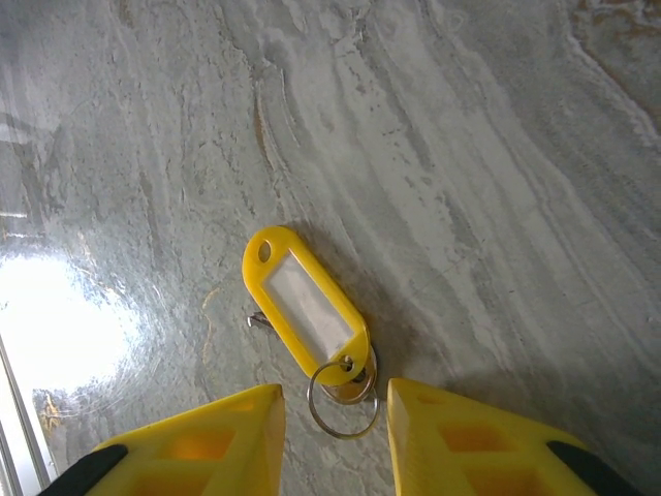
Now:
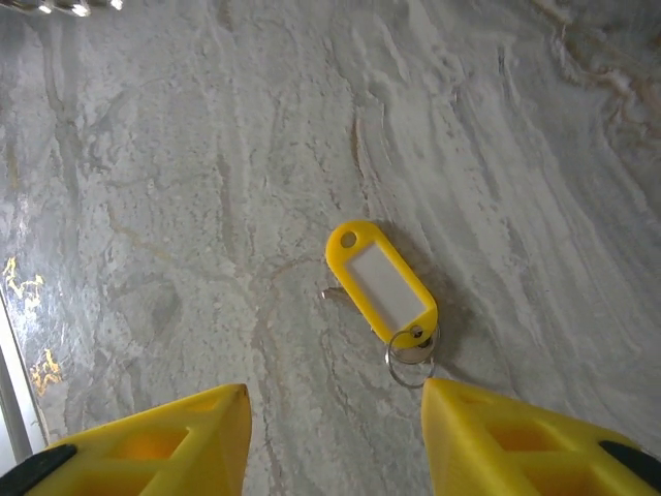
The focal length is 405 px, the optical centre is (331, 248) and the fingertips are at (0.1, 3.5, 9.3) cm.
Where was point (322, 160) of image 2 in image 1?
[231, 158]
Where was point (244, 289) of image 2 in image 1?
[180, 322]
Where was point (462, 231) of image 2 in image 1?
[390, 221]
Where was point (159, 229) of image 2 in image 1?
[106, 264]
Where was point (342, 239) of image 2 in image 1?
[258, 252]
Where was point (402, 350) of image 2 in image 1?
[335, 387]
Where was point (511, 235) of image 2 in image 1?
[453, 215]
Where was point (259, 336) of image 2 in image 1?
[200, 373]
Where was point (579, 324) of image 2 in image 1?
[564, 338]
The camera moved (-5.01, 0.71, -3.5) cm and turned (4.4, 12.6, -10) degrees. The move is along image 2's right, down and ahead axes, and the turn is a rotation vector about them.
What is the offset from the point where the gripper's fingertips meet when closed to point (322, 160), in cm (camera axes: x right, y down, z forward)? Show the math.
Same point in image 1: (231, 158)
Lens distortion: small
With the camera's turn undone = (231, 158) rotated by (-4.4, -12.6, 10) degrees = (149, 159)
Shift in x = 149 - 322 = -173 px
Pixels from centre = 149 - 331 = -182 px
Depth = (focal length · move right - pixels from centre · move ahead) / shift = (405 · (-5.01) - (-182) · (-3.5)) / (-173) = (-2029.05 - 637) / (-173) = -2666.05 / (-173) = 15.4 cm
Right of the camera = (x - centre x) · depth / focal length = (322 - 331) · 15.4 / 405 = -0.3 cm
Down from the camera = (y - centre y) · depth / focal length = (160 - 248) · 15.4 / 405 = -3.3 cm
From the fingertips = (right, down, depth) - fingertips = (-0.3, -3.3, 15.4) - (0.1, 3.5, 9.3) = (-0.4, -6.8, 6.1) cm
Would the fingertips close on that exact spot? no
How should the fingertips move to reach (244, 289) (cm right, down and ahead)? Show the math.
Same point in image 1: (180, 322)
Lens distortion: small
With the camera's turn undone = (180, 322) rotated by (-4.4, -12.6, 10) degrees = (49, 326)
Shift in x = 49 - 244 = -195 px
Pixels from centre = 49 - 331 = -282 px
Depth = (focal length · move right - pixels from centre · move ahead) / shift = (405 · (-5.01) - (-282) · (-3.5)) / (-195) = (-2029.05 - 987) / (-195) = -3016.05 / (-195) = 15.5 cm
Right of the camera = (x - centre x) · depth / focal length = (244 - 331) · 15.5 / 405 = -3.3 cm
Down from the camera = (y - centre y) · depth / focal length = (289 - 248) · 15.5 / 405 = 1.6 cm
From the fingertips = (right, down, depth) - fingertips = (-3.3, 1.6, 15.5) - (0.1, 3.5, 9.3) = (-3.4, -1.9, 6.2) cm
Would the fingertips close on that exact spot? no
